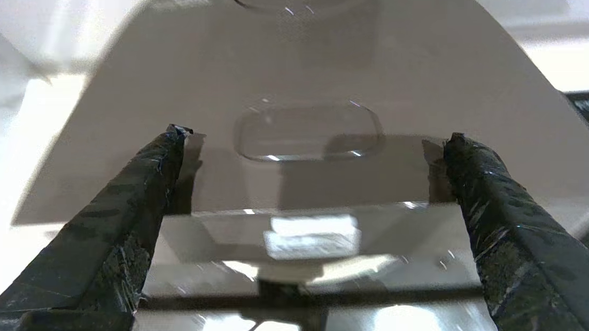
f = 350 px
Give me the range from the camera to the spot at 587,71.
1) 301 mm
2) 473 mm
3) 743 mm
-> 2)
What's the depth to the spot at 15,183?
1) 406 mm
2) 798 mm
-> 1)
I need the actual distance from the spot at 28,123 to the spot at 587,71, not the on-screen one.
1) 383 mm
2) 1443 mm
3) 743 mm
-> 3)
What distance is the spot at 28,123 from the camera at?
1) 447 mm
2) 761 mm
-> 1)
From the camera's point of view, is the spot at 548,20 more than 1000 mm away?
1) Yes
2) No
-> 2)
